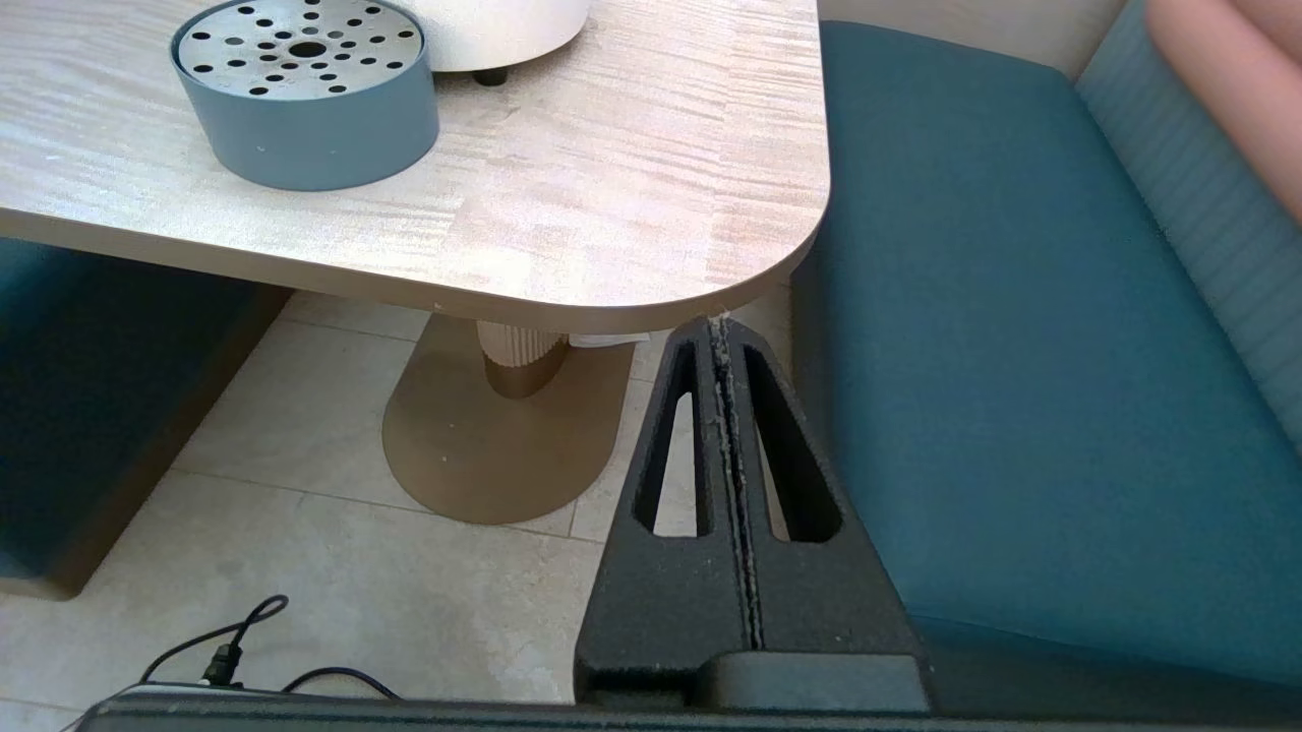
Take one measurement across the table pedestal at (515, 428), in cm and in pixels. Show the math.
Real span ≈ 38.7 cm
Opposite edges: (386, 408), (612, 443)
Span in pixels = sqrt((612 - 386)^2 + (443 - 408)^2) = 229 px
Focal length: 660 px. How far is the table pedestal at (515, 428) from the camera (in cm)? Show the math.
Distance from the camera = focal length * real span / span in pixels = 660 * 38.7 / 229 = 111.5 cm
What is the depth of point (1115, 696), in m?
0.625
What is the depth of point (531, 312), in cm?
31.2
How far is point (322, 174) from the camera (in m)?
0.332
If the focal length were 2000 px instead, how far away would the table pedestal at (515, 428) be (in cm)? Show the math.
Distance from the camera = focal length * real span / span in pixels = 2000 * 38.7 / 229 = 338.0 cm
